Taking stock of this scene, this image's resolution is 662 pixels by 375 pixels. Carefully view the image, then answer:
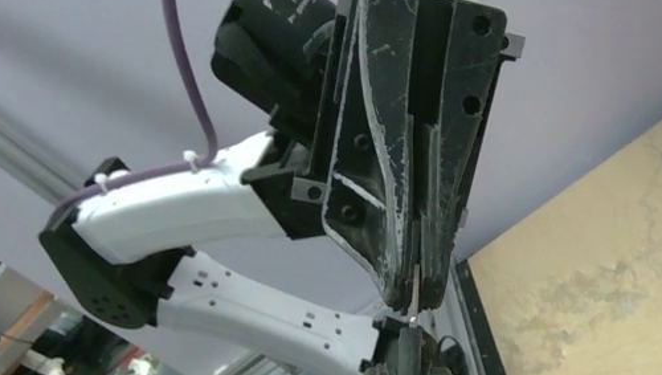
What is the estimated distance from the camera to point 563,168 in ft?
2.48

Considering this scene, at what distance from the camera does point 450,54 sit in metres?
0.22

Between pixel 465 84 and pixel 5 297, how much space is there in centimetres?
119.4

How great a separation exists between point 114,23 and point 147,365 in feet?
3.48

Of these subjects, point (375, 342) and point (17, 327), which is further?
point (17, 327)

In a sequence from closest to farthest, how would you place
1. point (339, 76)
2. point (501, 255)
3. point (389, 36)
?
point (389, 36), point (339, 76), point (501, 255)

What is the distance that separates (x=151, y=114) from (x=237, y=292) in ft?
1.00

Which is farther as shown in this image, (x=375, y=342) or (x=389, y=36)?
(x=375, y=342)

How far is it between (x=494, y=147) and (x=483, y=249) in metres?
0.14

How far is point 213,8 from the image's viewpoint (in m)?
0.68

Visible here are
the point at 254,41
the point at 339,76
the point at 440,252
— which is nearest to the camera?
the point at 440,252

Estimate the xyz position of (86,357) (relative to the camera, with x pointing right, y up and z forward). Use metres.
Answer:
(-0.683, -0.482, 1.697)

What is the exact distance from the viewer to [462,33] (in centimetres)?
22.0

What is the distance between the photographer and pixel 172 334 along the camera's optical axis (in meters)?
1.12

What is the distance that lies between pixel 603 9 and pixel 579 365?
1.360 feet

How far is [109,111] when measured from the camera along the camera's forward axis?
74.5 centimetres

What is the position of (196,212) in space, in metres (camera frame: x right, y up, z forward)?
(-0.094, -0.019, 0.429)

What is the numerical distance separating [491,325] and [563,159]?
10.01 inches

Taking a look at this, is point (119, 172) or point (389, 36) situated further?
point (119, 172)

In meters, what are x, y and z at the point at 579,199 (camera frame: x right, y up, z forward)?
(0.317, -0.014, 0.700)

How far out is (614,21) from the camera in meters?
0.67

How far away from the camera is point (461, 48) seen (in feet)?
0.72

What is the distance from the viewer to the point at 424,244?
18.0 centimetres
